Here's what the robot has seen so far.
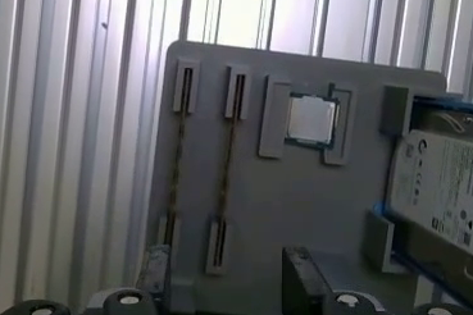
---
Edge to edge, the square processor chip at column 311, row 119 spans 1.3 inches.
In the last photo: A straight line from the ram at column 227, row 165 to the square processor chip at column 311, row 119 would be 2.7 inches long.
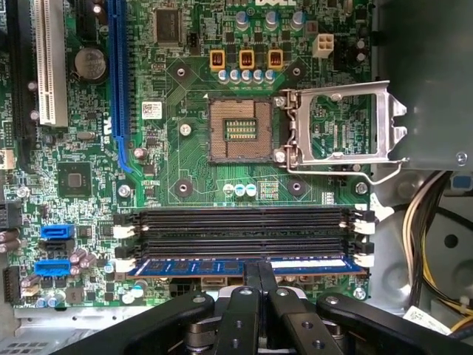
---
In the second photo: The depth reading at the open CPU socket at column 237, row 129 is 7.5 inches.
